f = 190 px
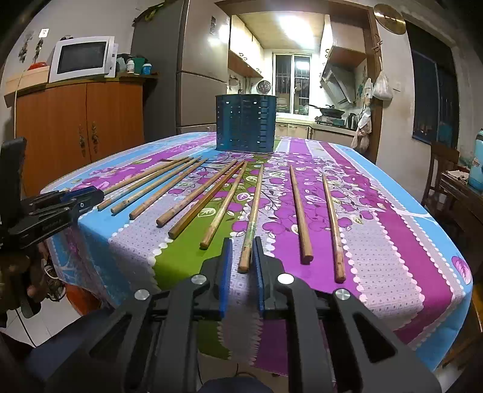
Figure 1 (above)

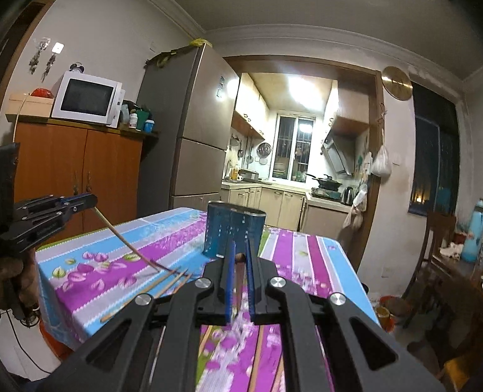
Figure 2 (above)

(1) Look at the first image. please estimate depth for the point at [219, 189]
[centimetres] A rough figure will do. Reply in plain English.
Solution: 23 centimeters or so.
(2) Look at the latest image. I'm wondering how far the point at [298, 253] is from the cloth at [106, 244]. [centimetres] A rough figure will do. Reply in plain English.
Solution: Around 58 centimeters, point to point.
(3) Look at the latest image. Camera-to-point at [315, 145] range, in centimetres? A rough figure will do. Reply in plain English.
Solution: It's 350 centimeters away.
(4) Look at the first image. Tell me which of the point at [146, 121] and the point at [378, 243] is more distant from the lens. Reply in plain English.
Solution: The point at [146, 121] sits farther back.
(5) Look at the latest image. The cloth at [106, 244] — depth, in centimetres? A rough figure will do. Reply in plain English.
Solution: Its depth is about 41 centimeters.
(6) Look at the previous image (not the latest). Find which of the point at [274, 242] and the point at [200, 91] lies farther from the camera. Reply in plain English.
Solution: The point at [200, 91], I'd say.
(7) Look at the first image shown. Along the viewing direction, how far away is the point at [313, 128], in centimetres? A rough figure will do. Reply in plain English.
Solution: It's about 159 centimeters away.
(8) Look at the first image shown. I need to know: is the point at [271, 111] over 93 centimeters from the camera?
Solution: no
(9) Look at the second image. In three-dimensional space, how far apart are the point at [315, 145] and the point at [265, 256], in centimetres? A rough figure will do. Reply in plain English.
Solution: Straight line: 347 centimeters.
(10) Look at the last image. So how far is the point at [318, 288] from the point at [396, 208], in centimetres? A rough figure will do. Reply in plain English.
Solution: It's about 141 centimeters.
